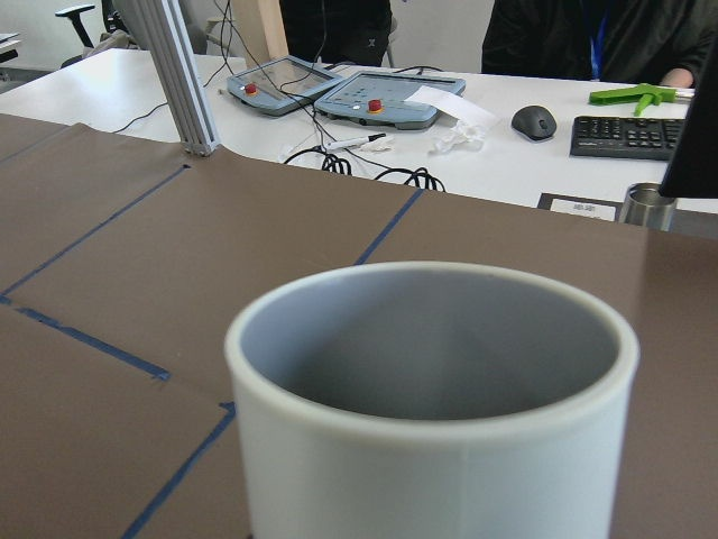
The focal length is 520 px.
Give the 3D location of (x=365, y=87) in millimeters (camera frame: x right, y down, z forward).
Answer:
(11, -430, 1236)

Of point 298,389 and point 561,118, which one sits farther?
point 561,118

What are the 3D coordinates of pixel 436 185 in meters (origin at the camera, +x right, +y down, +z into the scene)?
(0.119, -0.127, 0.806)

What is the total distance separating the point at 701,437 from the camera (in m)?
0.401

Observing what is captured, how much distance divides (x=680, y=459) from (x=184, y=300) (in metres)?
0.505

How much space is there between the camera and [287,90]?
1.276m

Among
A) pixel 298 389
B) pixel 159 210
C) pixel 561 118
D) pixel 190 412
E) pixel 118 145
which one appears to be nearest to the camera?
pixel 298 389

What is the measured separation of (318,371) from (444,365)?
36 mm

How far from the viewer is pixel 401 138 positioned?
107.3 cm

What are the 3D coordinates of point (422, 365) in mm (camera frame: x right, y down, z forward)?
(17, 27, 144)

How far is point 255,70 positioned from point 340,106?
15.48 inches

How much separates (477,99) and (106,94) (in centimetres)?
107.3

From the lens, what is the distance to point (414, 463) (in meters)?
0.077

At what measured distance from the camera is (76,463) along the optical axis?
450 mm

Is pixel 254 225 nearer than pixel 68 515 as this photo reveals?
No

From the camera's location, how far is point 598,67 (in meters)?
1.233

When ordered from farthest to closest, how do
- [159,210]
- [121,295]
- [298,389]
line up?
[159,210]
[121,295]
[298,389]

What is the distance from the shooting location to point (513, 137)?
1020 millimetres

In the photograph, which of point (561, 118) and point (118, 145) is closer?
point (118, 145)

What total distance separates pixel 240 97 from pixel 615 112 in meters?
0.860

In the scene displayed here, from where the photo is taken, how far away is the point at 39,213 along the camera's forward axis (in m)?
0.804

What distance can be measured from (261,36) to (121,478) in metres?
1.300

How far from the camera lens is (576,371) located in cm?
11.4
